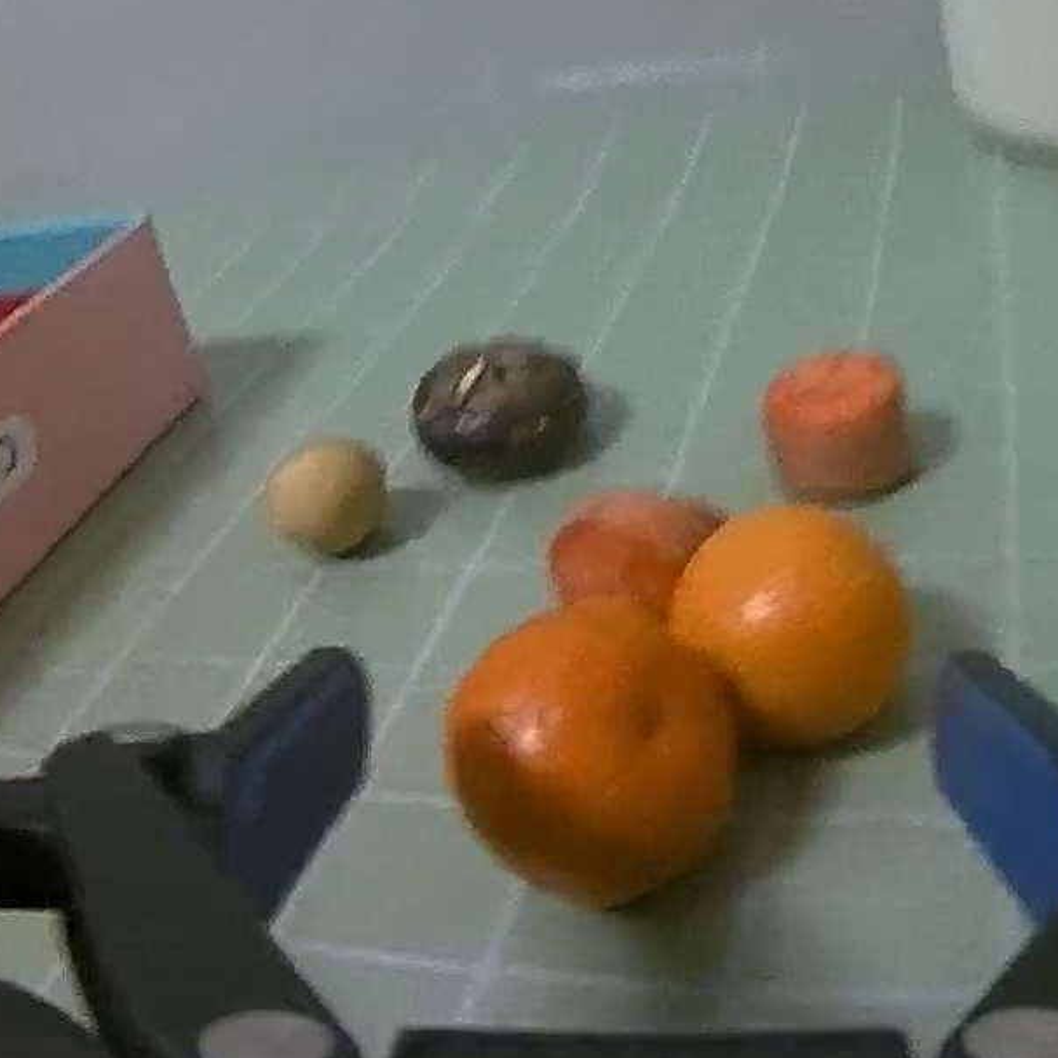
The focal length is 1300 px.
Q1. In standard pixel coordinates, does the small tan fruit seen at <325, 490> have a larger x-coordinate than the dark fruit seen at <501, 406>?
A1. No.

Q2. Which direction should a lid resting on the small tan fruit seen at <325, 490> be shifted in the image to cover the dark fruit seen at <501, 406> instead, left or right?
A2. Right.

